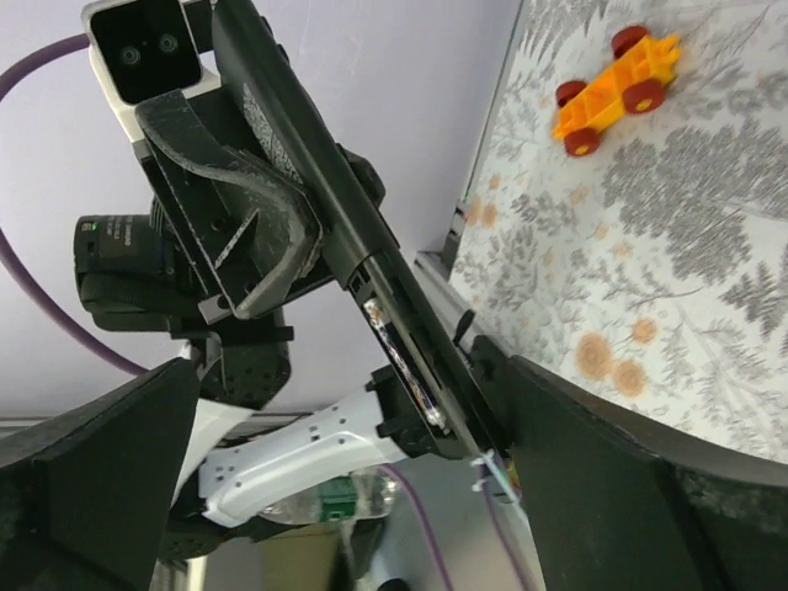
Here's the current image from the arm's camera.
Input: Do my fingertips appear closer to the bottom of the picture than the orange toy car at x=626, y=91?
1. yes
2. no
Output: 1. yes
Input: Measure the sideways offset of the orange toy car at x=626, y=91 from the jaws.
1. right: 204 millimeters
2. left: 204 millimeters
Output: 1. right: 204 millimeters
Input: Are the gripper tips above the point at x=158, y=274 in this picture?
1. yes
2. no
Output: 2. no
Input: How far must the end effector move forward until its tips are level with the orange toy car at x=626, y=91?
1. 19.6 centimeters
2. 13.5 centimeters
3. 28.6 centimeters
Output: 3. 28.6 centimeters
